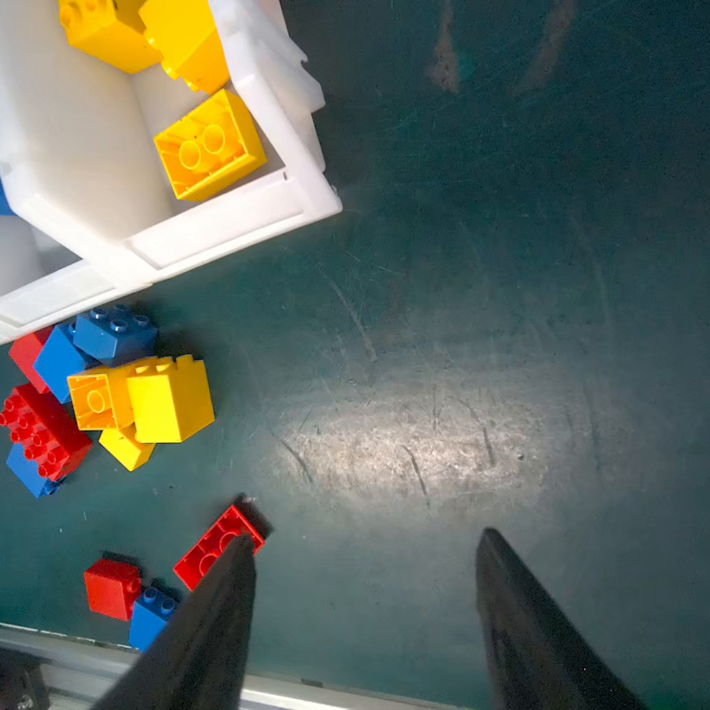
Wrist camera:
To tow the stored blue brick seen at <115, 336> toward the nearer side edge of the picture, do you pull it left? Answer: Yes.
When handing tools across in bottom-to-top image order, which of the larger blue brick seen at <155, 604> or the stored blue brick seen at <115, 336> passes over last? Answer: The stored blue brick.
